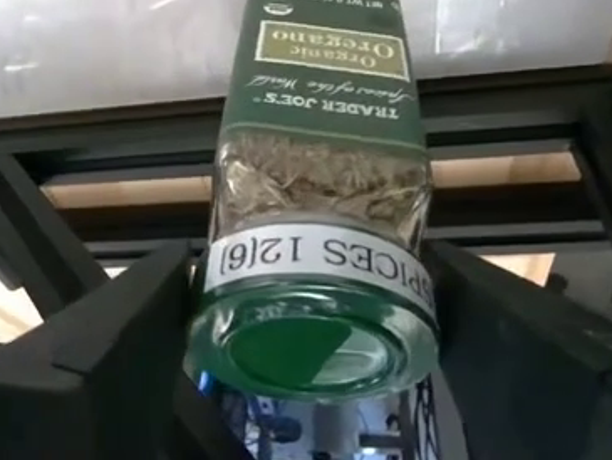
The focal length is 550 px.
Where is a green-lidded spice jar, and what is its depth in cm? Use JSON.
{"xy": [314, 323], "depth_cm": 8.5}
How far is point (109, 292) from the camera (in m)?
0.080
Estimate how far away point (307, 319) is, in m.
0.085
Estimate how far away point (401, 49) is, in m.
0.125
